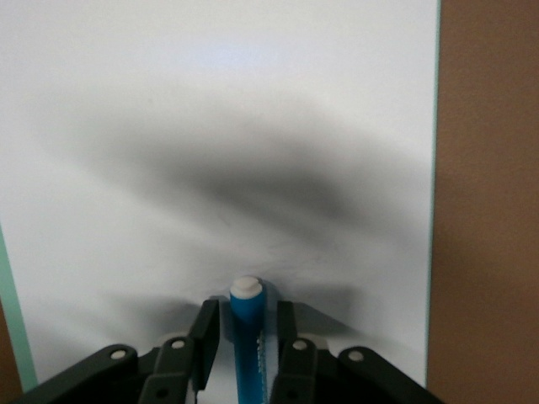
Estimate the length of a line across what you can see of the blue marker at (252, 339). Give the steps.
Physical size ≈ 1.5 cm
Endpoints: (233, 340), (265, 339)
Size in pixels = √((265 − 233)² + (340 − 339)²) = 32 px
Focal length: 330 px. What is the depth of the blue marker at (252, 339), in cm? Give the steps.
Distance = focal length × physical size / size in pixels = 330 × 1.5 / 32 = 15.5 cm
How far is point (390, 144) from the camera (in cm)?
14.5
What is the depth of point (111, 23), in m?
0.14
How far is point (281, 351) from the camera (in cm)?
12.3
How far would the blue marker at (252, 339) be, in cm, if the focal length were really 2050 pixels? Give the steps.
Distance = focal length × physical size / size in pixels = 2050 × 1.5 / 32 = 96.1 cm
